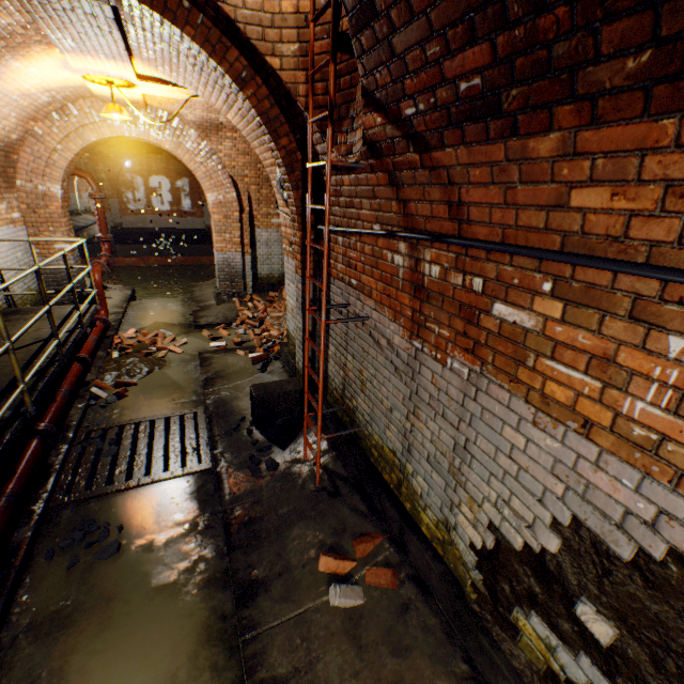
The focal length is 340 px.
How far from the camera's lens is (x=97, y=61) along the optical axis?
184 inches

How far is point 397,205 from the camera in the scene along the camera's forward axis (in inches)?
95.7

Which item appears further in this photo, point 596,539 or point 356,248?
point 356,248

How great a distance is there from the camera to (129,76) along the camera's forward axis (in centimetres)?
524

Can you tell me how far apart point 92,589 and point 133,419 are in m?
2.48

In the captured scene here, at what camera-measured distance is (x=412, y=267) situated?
2.45 meters

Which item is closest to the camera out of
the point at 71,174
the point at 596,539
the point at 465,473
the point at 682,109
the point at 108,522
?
the point at 682,109

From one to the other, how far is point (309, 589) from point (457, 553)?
4.27 ft

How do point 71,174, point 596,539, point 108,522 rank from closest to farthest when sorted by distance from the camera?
point 596,539 < point 108,522 < point 71,174

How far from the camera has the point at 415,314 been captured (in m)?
2.52

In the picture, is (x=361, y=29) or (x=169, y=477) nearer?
(x=361, y=29)

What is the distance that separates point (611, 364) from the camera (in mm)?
1353

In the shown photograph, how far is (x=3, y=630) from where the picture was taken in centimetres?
262

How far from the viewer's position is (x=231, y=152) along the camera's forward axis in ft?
26.8

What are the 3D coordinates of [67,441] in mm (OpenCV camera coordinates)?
(-3516, 1282, 4387)

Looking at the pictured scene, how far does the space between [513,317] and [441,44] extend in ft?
4.23

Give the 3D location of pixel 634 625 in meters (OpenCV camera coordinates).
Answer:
(1.21, 1.17, 1.42)

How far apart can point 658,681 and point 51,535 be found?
4584mm

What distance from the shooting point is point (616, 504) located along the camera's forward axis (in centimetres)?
142

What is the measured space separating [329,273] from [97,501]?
3.58 metres

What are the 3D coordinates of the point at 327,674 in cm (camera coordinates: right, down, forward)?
(-10, 229, 235)

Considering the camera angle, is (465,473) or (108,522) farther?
(108,522)

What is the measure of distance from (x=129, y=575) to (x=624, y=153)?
4.35 m
